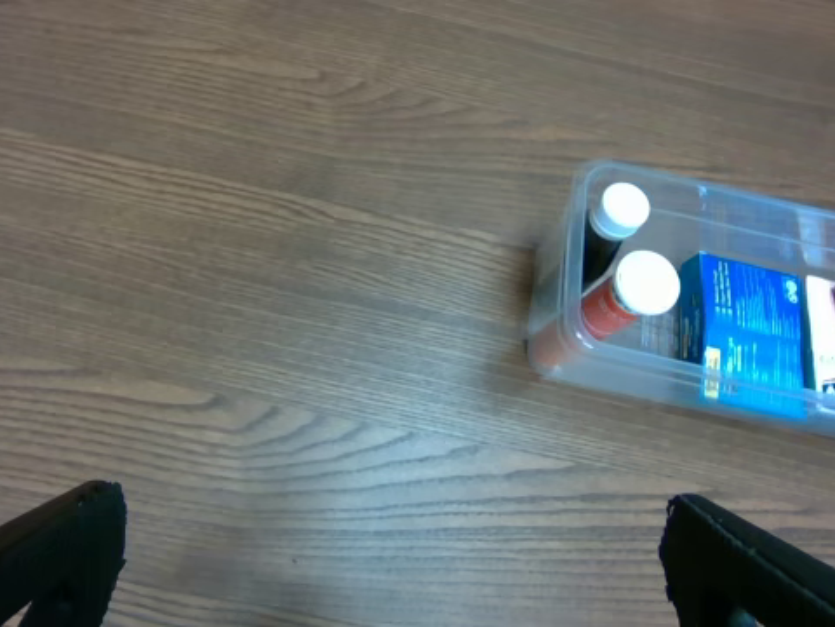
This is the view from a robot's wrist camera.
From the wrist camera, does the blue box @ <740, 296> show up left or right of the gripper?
From the hand's current position, the blue box @ <740, 296> is to the right.
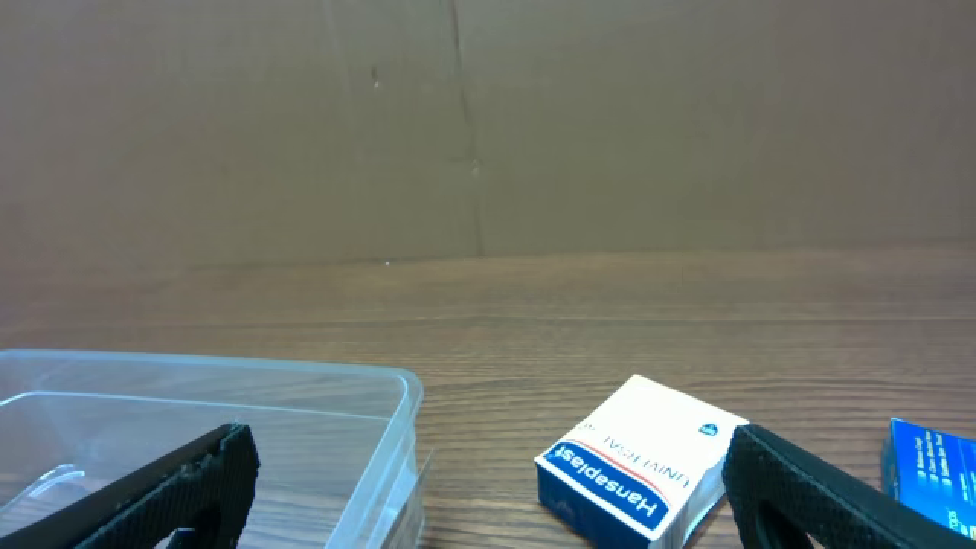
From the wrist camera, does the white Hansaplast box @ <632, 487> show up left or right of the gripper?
From the hand's current position, the white Hansaplast box @ <632, 487> is to the right.
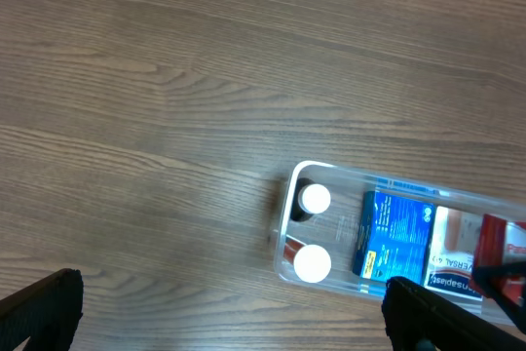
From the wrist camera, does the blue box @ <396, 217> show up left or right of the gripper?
From the hand's current position, the blue box @ <396, 217> is to the right.
